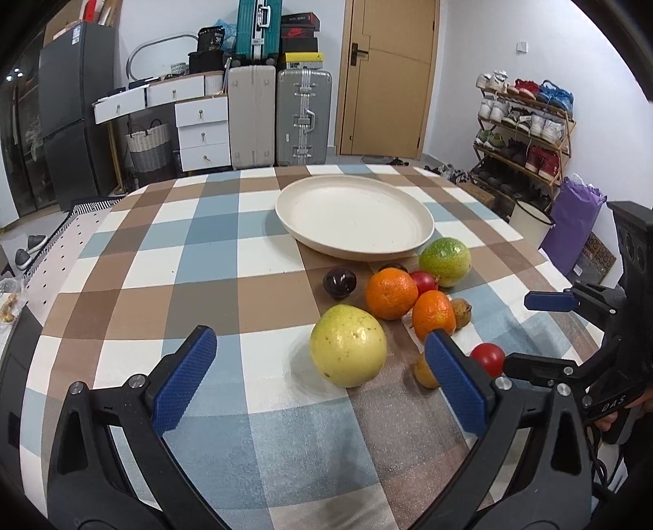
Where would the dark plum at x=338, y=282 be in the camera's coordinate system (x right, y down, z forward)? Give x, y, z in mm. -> (21, 28, 269)
